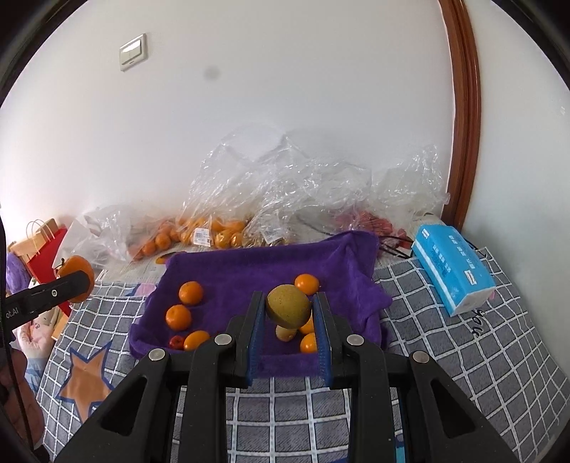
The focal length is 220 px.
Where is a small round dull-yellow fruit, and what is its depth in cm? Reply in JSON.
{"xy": [288, 307], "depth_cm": 11.0}
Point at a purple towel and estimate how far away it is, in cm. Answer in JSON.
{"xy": [341, 261], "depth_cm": 35.5}
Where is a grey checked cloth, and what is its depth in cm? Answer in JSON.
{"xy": [281, 420], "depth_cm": 18.3}
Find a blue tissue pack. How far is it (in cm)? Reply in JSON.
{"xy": [464, 283], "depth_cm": 22.5}
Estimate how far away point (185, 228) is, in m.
0.47
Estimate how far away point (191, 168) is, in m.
0.47
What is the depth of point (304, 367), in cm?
21.7
